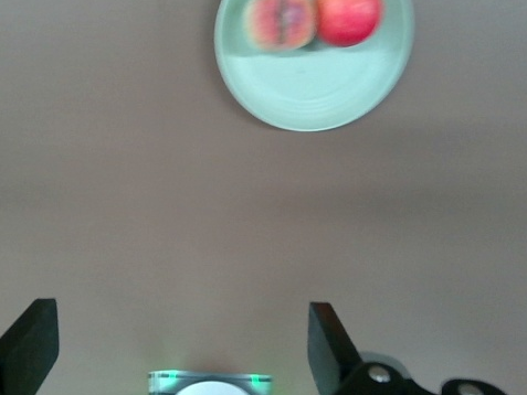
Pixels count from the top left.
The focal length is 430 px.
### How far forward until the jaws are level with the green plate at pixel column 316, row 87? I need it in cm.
~38.2 cm

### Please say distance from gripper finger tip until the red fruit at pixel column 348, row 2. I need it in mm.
~396 mm

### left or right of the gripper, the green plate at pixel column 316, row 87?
right

